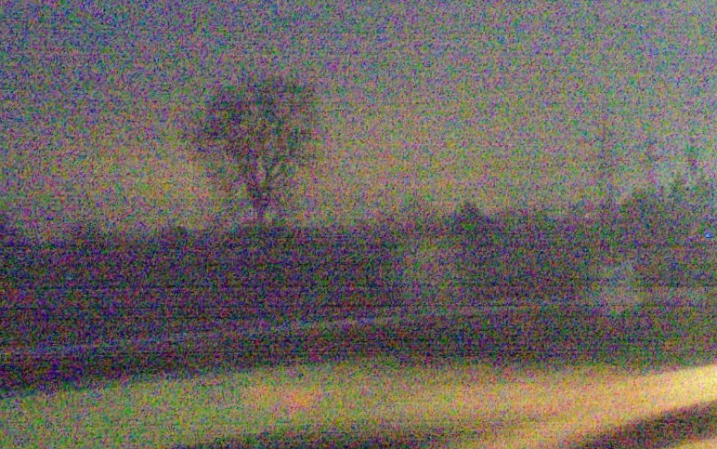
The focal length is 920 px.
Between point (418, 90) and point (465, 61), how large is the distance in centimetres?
12

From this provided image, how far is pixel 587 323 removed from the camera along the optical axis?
1003 cm

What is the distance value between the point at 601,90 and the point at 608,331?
7920mm

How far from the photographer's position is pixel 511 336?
940 cm

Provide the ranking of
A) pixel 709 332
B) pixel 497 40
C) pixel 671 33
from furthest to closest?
pixel 709 332
pixel 671 33
pixel 497 40

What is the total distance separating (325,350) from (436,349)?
111 centimetres

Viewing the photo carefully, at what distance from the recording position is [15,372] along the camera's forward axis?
23.8ft

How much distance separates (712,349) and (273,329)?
4918 mm

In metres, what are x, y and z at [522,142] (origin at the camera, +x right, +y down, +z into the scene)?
(0.46, -0.22, 2.55)

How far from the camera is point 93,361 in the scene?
25.5 ft

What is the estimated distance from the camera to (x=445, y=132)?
202cm

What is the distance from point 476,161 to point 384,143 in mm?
379

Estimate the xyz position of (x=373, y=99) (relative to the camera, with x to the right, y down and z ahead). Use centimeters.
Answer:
(3, -23, 176)

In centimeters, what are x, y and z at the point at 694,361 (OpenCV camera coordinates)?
(364, 143, 959)

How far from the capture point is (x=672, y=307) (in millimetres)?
11261

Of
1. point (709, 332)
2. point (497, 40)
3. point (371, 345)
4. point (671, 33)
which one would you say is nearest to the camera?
point (497, 40)

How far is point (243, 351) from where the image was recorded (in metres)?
8.16

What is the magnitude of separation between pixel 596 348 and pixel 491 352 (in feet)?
4.43

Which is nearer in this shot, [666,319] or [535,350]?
[535,350]

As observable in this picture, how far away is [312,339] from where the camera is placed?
28.8 feet

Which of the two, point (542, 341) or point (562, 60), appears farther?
point (542, 341)

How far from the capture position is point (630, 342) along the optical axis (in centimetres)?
979

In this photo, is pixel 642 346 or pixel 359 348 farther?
pixel 642 346
